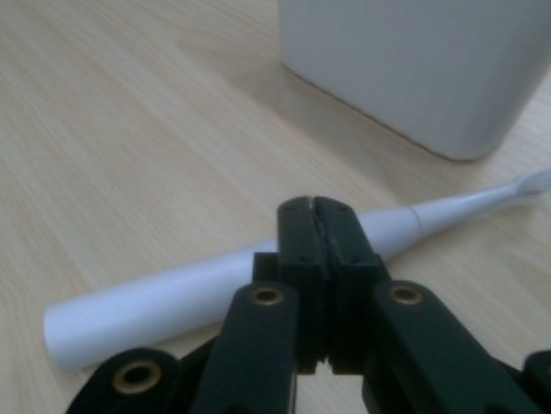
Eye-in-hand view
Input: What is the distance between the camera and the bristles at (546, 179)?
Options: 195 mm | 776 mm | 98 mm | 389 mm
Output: 195 mm
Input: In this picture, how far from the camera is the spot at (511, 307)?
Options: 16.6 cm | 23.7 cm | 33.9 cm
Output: 16.6 cm
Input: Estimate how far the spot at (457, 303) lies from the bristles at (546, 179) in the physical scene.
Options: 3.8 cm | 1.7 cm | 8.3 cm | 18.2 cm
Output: 8.3 cm
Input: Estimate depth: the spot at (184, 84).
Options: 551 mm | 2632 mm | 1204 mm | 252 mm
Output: 252 mm
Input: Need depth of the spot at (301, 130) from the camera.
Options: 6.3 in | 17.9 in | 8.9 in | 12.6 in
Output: 8.9 in
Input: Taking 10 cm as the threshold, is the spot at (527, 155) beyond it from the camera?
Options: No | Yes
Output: Yes
